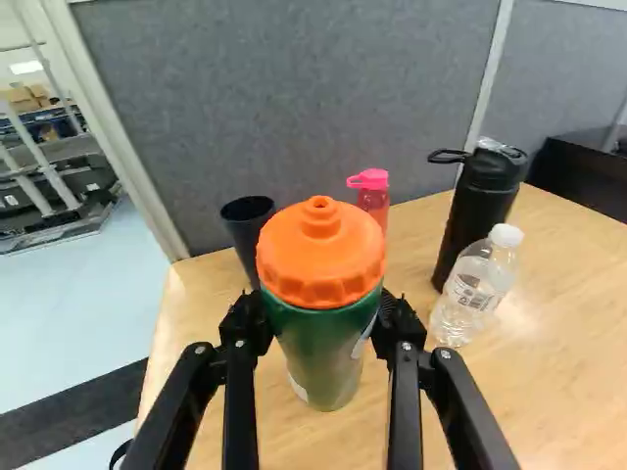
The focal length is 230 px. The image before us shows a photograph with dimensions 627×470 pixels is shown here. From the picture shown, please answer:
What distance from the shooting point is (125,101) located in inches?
15.40

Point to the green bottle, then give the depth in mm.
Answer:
(315, 343), 123 mm

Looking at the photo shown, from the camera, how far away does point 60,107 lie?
308.6 cm

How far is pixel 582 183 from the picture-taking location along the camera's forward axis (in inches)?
28.97

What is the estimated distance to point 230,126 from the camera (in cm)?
47.1

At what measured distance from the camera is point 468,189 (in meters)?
0.317

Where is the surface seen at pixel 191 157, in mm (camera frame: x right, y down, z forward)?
(-268, -180, 475)

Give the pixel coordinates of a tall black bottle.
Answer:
(480, 202)

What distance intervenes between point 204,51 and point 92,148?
2.392 m

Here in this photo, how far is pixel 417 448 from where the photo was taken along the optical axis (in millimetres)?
80

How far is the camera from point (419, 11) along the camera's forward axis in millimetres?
473

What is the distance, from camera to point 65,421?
0.912 m

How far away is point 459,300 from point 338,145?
442 mm

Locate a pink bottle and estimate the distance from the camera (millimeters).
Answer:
(373, 196), 469 millimeters

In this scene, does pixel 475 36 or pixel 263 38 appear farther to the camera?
pixel 475 36

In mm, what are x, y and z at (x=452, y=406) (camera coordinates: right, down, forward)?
(58, 72, 102)

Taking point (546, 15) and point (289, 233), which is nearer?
point (289, 233)

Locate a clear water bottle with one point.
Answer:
[474, 285]

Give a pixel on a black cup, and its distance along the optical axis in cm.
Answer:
(247, 227), 36.3 cm

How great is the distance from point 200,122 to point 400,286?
19.82 inches

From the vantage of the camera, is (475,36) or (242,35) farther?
(475,36)

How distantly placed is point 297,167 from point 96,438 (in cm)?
129.6
